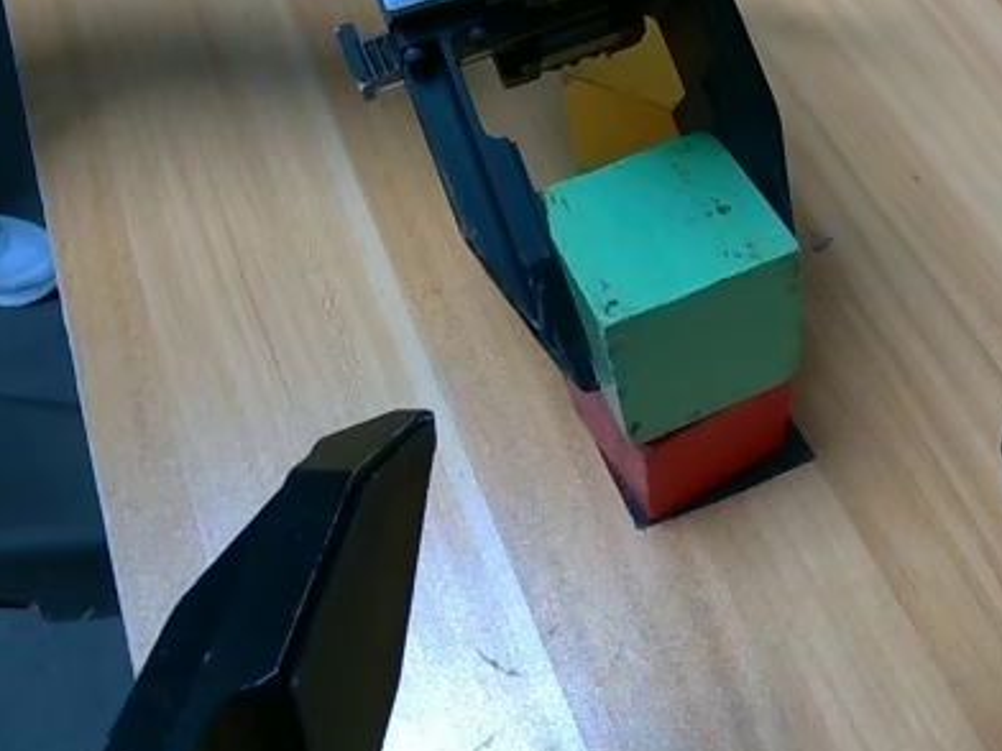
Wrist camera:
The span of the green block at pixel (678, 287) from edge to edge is 0.043 meters.
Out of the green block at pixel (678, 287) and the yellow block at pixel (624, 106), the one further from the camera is the yellow block.
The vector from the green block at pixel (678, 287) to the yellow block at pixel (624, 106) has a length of 0.104 meters.
